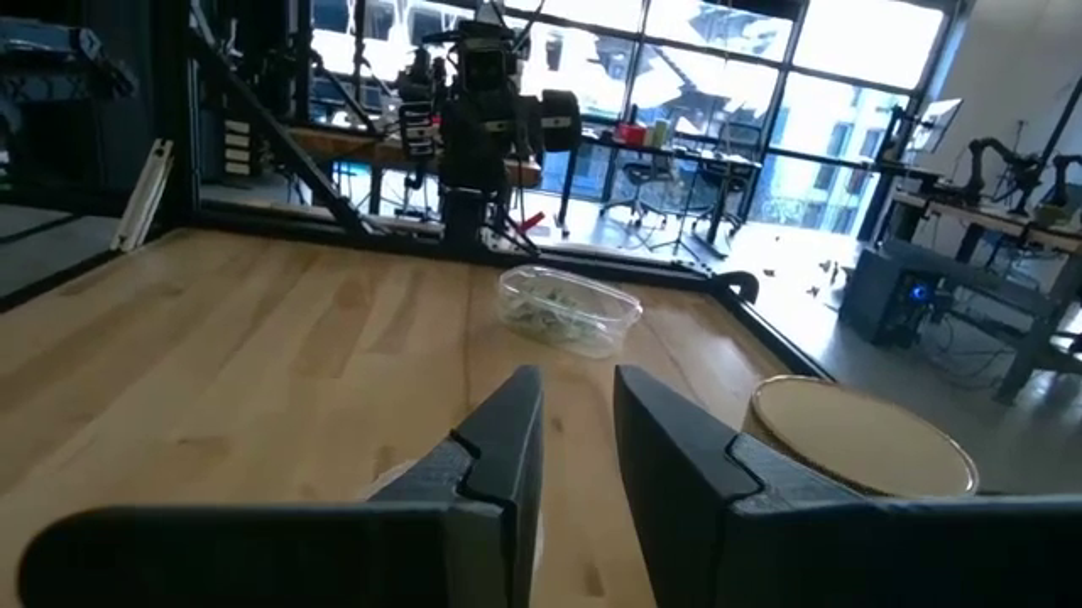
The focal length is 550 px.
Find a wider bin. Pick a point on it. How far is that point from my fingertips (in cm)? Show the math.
Where the fingertips would meet: at (591, 395), depth ≈ 10.9 cm
Wider bin: at (572, 308), depth ≈ 54.6 cm
Forward = object depth − fingertip depth = 54.6 − 10.9 = 43.7 cm
Right of the fingertips ≈ 2.3 cm
Down from the fingertips ≈ -1.2 cm
Distance = √(forward² + right² + down²) = √(43.7² + 2.3² + (-1.2)²) = 43.8 cm
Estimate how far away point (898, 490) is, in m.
0.209
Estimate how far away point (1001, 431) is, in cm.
243.2
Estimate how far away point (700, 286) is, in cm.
80.0
